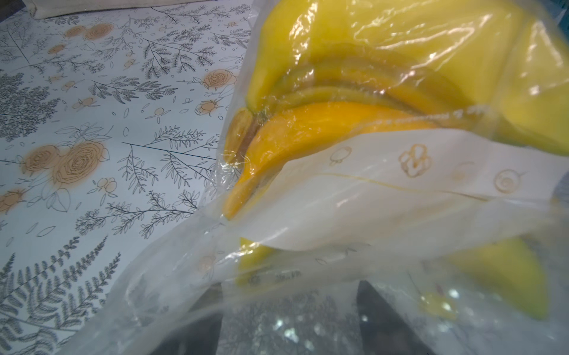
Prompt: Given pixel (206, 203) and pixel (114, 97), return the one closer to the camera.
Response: Should be pixel (206, 203).

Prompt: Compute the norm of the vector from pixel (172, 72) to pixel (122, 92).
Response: It's about 5.8 centimeters.

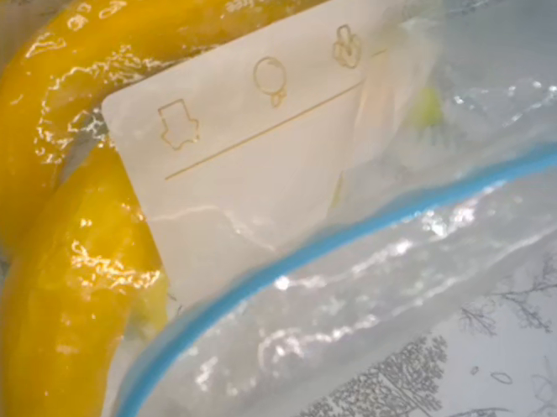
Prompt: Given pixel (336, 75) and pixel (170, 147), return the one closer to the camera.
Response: Should be pixel (170, 147).

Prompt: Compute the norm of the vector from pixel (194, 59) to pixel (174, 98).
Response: It's about 1.0 centimeters.

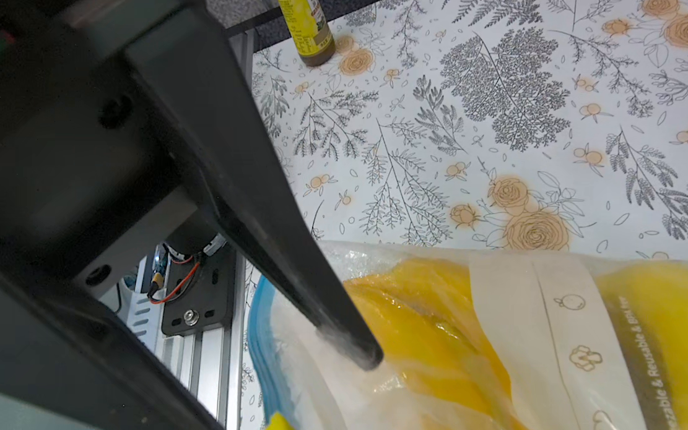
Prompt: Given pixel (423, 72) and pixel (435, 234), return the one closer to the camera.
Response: Should be pixel (435, 234).

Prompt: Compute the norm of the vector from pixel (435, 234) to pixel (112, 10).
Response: It's about 29.5 centimeters.

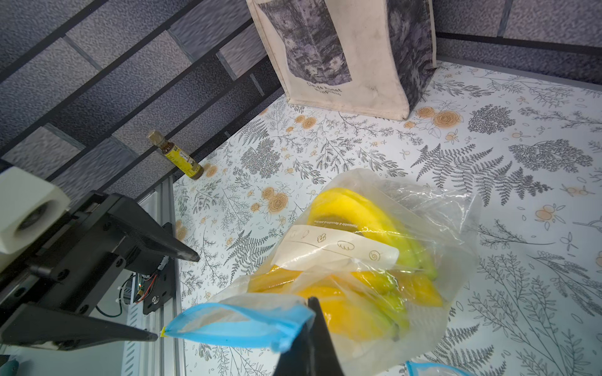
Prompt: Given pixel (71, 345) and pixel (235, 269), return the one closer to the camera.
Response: Should be pixel (71, 345).

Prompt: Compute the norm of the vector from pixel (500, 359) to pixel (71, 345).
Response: It's about 36.8 centimeters.

